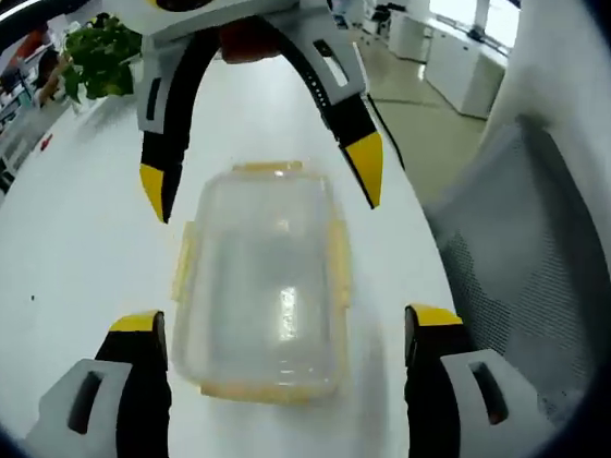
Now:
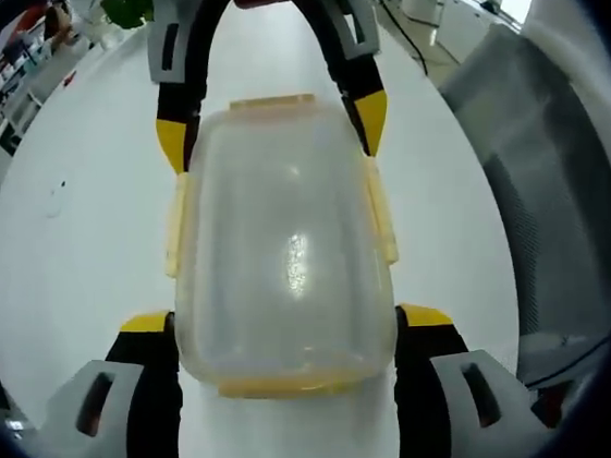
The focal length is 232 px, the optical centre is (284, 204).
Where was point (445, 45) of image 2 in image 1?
[434, 83]
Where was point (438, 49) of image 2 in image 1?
[426, 88]
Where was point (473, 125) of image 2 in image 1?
[461, 256]
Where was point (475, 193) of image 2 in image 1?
hidden
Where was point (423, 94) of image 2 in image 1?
[400, 224]
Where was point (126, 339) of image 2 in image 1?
on the gripper
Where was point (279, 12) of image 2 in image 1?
[242, 86]
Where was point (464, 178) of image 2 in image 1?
hidden
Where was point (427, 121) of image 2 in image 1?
[397, 276]
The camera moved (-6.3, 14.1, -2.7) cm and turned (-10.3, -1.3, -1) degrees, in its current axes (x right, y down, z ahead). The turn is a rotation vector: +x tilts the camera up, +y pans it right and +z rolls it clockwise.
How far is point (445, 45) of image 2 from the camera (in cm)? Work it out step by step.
Same point in image 1: (434, 83)
Lens distortion: too large to triangulate
Depth by eye ≈ 173.7 cm
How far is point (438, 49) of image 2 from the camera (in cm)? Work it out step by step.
Same point in image 1: (426, 88)
Lens distortion: too large to triangulate
Depth by eye ≈ 178.7 cm
